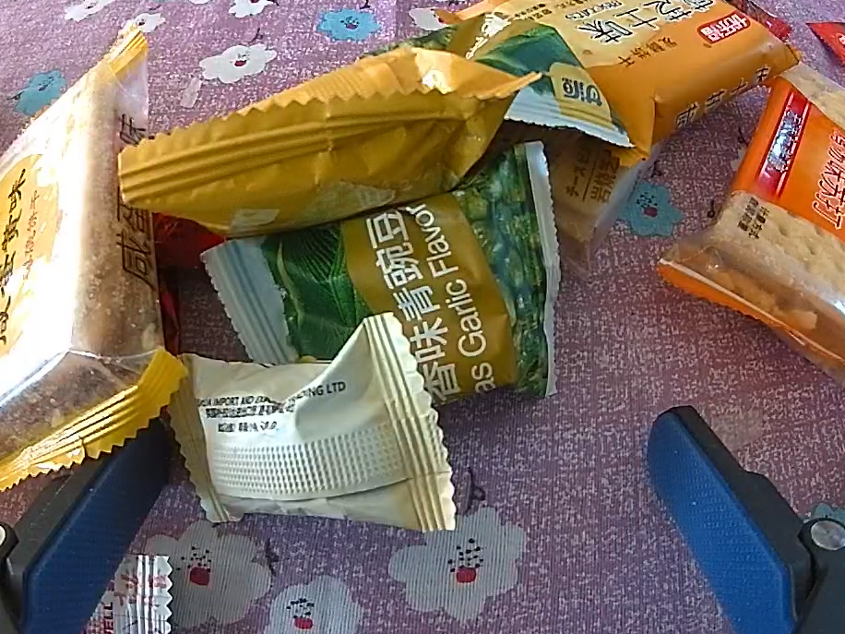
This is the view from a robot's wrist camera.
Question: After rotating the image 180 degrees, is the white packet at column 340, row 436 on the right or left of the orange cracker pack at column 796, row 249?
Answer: right

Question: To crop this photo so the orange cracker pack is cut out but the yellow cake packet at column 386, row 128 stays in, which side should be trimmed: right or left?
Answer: right

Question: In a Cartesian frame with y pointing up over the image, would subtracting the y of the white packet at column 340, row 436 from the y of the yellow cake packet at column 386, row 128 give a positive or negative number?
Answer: positive

